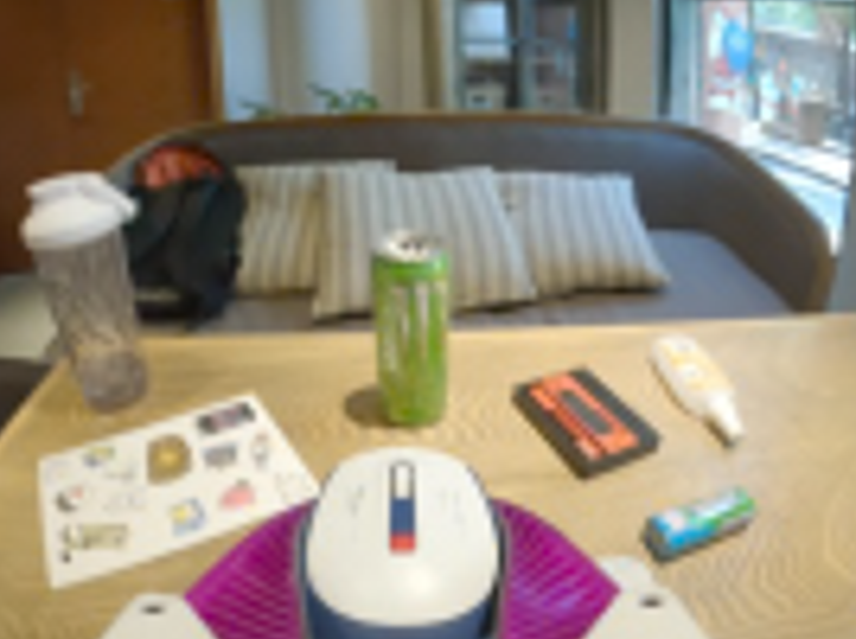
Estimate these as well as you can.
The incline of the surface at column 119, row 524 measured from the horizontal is 1 degree.
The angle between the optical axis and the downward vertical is 62 degrees.
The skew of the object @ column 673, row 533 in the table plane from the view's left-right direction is 14 degrees.
